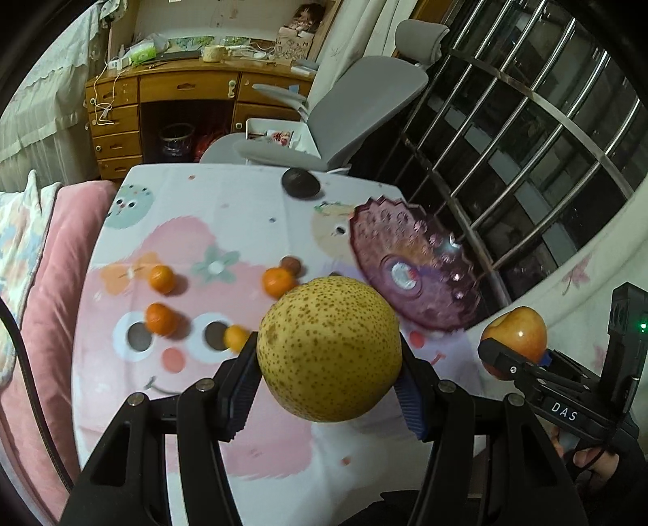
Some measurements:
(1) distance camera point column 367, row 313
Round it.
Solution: around 9 cm
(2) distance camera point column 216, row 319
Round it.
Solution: around 31 cm
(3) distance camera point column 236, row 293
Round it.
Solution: around 34 cm
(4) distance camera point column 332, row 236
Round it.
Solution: around 45 cm
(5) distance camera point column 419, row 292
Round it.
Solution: around 44 cm
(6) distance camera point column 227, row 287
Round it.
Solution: around 34 cm
